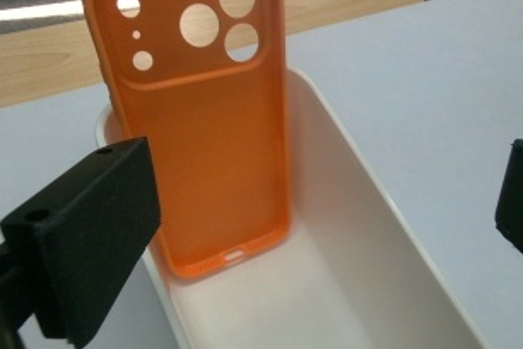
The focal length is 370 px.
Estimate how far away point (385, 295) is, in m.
0.18
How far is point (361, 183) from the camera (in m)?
0.17
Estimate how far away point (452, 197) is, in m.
0.28
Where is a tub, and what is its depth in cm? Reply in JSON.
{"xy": [387, 212], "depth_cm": 15.5}
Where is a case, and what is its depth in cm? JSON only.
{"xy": [199, 144], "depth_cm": 17.5}
